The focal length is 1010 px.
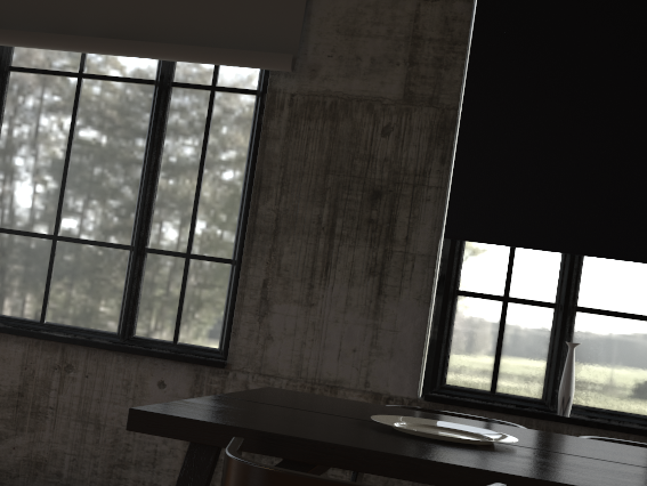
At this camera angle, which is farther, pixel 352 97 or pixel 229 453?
pixel 352 97

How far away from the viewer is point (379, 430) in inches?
135

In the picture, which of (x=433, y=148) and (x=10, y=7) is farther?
(x=10, y=7)

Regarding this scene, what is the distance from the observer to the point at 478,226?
5.71 meters

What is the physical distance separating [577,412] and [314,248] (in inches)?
68.8

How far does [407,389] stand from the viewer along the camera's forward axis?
5.69 m

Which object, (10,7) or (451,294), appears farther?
(10,7)

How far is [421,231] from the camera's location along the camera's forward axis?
5.76 meters

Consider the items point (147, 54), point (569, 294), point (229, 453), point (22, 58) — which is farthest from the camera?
point (22, 58)

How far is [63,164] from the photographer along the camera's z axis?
6.39m

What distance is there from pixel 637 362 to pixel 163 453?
9.08 feet

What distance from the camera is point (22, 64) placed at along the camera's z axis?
6.52 metres

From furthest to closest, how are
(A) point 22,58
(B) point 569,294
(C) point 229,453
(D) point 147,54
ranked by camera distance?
1. (A) point 22,58
2. (D) point 147,54
3. (B) point 569,294
4. (C) point 229,453

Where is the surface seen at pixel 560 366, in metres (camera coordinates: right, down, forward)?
(1.32, 0.69, 5.59)

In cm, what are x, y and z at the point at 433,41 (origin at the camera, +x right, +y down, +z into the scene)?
(63, -116, 586)

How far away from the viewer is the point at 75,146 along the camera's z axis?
6383mm

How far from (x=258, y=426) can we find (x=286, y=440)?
0.51 ft

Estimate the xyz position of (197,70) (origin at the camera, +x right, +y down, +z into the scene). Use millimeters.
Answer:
(-772, -1061, 6259)

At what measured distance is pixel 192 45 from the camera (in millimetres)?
6107

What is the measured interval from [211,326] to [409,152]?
61.9 inches

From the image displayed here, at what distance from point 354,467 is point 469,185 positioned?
311 centimetres

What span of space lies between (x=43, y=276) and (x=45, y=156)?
76 centimetres

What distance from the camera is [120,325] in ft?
20.3
